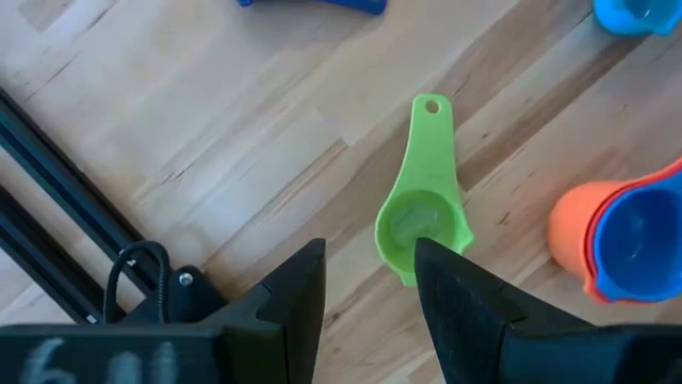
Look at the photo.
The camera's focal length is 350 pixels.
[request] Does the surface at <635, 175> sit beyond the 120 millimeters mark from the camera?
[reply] Yes.
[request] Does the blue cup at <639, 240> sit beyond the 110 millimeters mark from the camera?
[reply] Yes.
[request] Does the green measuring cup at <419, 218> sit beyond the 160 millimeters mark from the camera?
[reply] Yes.
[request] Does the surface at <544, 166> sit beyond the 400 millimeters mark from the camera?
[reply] No.
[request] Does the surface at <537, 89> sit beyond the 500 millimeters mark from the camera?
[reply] No.
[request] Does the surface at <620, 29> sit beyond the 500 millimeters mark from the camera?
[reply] No.
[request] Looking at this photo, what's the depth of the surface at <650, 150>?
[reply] 278 millimeters.
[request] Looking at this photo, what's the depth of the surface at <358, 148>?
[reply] 275 millimeters.
